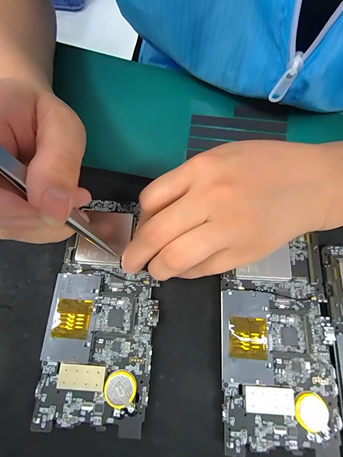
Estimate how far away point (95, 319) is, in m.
0.16
